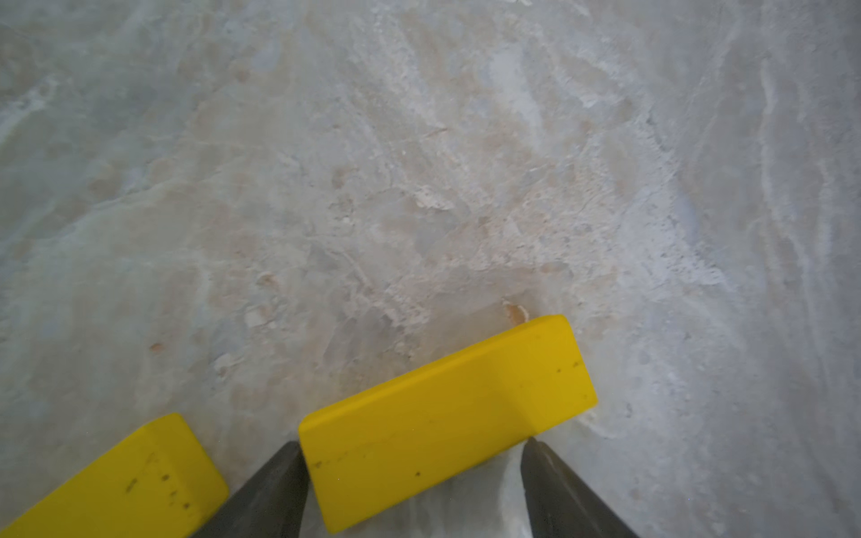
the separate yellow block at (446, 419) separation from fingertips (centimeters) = 1.7
